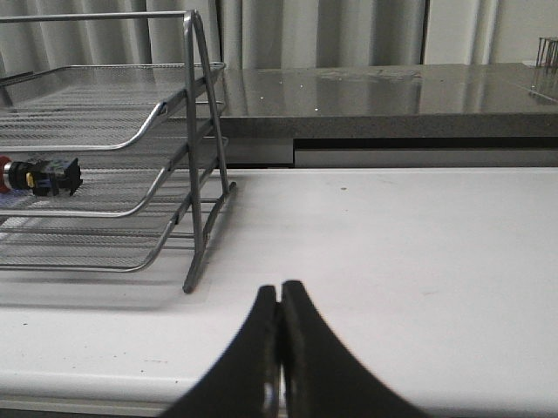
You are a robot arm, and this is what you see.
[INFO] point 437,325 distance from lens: 0.39 metres.
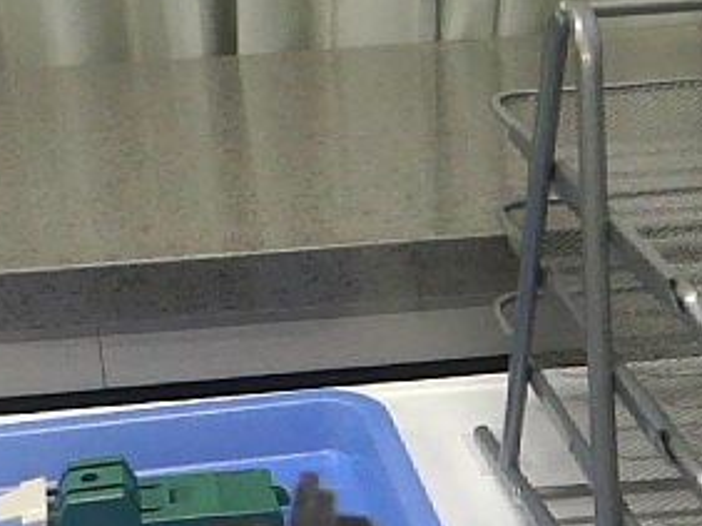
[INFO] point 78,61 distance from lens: 1.28 metres.
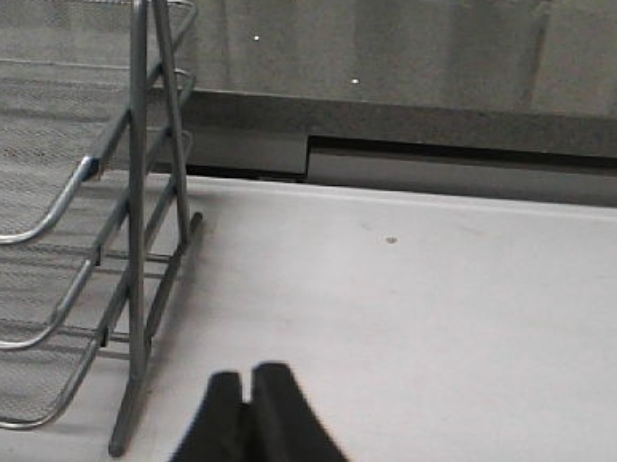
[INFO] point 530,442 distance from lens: 0.51 metres.
